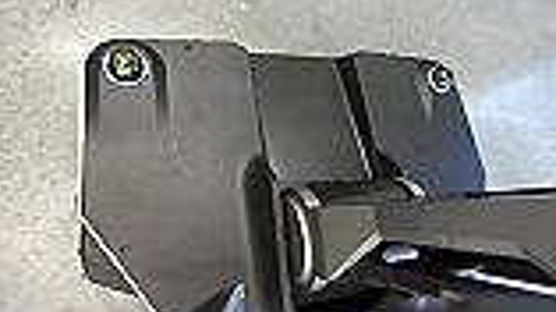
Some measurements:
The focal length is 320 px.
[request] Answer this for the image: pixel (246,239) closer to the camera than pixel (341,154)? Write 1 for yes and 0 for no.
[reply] 1
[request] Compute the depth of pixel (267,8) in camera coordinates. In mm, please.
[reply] 871 mm, roughly.
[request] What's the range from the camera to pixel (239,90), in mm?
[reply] Around 474 mm.
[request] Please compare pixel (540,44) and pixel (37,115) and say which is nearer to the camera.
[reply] Pixel (37,115), I think.
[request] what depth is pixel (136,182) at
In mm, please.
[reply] It's roughly 402 mm from the lens.
